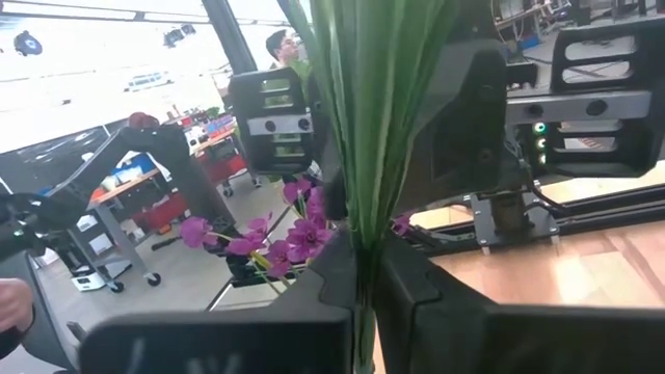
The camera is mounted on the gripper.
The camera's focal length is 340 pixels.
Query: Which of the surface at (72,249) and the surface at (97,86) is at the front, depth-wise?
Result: the surface at (72,249)
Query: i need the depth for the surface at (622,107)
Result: 0.4 feet
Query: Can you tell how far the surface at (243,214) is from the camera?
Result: 12.3 feet
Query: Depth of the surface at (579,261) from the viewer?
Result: 1.6 feet
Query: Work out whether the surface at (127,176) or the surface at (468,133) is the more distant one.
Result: the surface at (127,176)
